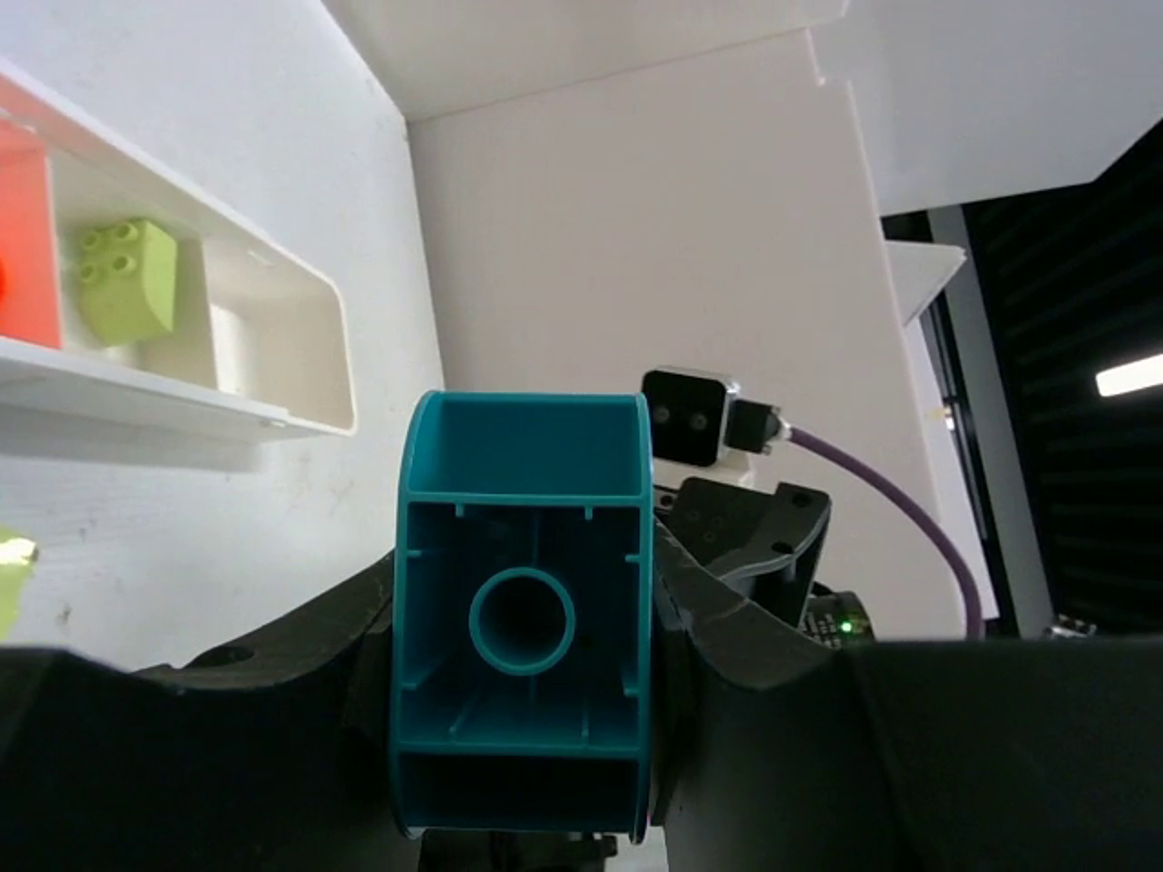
Seen through the front of a slide of this image, which side holds the white three-compartment tray at <251, 367>, right or left?
A: left B: right

A

Bucketing x into two bins where bin 0 is the right half, which does the part of the white three-compartment tray at <251, 367> fall in, column 1 or column 0?
A: column 0 B: column 1

B

